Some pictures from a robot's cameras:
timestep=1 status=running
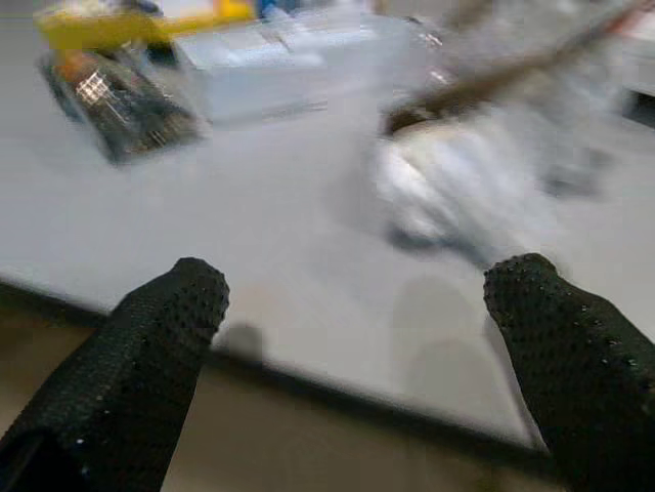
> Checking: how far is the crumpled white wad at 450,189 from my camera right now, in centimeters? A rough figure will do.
15
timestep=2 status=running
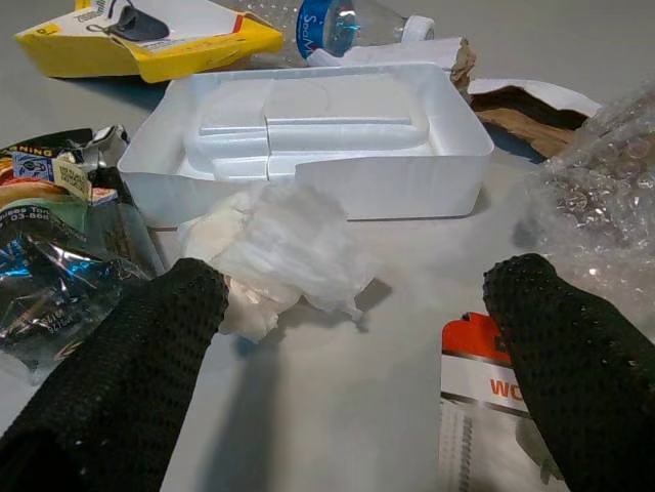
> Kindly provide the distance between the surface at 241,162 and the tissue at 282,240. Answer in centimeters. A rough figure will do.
8
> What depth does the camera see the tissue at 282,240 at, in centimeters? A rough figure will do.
12
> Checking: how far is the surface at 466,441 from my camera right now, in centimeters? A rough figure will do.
11
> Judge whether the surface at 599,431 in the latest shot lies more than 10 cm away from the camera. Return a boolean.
false
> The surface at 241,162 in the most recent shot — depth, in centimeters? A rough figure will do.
19
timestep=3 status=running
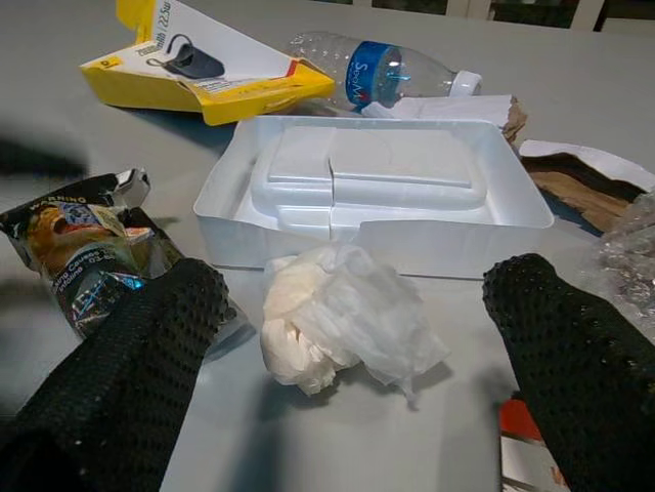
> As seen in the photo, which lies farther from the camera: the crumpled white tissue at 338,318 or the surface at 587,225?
surface at 587,225
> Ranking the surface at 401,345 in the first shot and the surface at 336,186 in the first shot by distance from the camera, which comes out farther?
surface at 336,186 in the first shot
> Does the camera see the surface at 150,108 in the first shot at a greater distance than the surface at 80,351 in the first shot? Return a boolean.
true
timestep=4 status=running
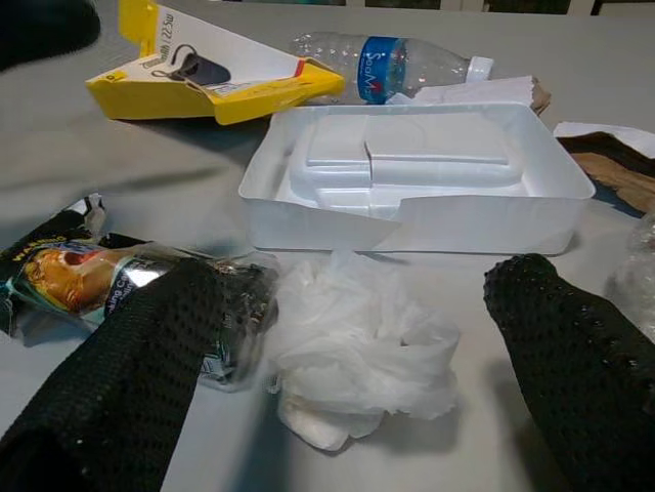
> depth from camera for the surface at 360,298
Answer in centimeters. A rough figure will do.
12
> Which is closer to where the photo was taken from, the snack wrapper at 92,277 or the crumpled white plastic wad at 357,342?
crumpled white plastic wad
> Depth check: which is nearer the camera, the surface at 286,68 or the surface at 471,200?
surface at 471,200
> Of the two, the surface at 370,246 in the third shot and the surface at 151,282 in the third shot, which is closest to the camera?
surface at 151,282 in the third shot
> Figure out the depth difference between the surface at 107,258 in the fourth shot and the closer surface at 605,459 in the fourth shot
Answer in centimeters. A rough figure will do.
8
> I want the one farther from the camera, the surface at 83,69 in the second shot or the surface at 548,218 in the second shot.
surface at 83,69 in the second shot
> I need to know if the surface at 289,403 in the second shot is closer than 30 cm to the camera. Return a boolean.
true
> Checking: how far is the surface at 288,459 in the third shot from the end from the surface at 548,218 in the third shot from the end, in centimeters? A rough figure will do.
11
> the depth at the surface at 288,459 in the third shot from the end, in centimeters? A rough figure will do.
11
